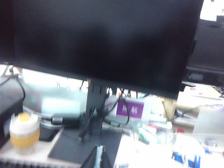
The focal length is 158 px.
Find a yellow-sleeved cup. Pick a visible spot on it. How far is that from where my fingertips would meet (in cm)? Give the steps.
Where the fingertips would meet: at (99, 148), depth ≈ 9.5 cm
Yellow-sleeved cup: at (24, 133), depth ≈ 49.2 cm
Forward = object depth − fingertip depth = 49.2 − 9.5 = 39.7 cm
Right of the fingertips ≈ -27.0 cm
Down from the fingertips ≈ 11.3 cm
Total distance = √(forward² + right² + down²) = √(39.7² + (-27.0)² + 11.3²) = 49.3 cm
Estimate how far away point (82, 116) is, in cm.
69.0
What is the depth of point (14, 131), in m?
0.484
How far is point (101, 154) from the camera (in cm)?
8.3
